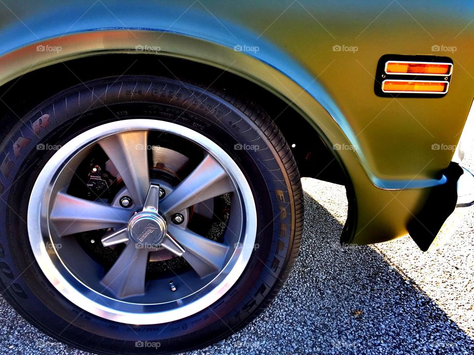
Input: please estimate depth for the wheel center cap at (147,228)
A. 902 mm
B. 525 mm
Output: A.
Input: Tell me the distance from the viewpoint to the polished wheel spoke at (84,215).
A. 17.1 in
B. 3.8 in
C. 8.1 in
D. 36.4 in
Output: D.
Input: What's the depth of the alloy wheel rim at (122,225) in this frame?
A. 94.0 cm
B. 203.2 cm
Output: A.
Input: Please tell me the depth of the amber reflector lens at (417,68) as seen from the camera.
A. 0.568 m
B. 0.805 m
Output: B.
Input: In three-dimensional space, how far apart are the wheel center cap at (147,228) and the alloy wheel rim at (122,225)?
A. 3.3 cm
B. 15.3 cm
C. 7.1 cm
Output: C.
